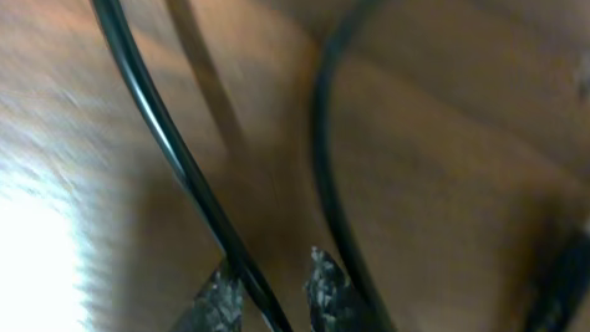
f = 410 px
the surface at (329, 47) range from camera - 104 mm
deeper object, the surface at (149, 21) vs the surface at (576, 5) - The surface at (576, 5)
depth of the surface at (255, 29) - 98 mm
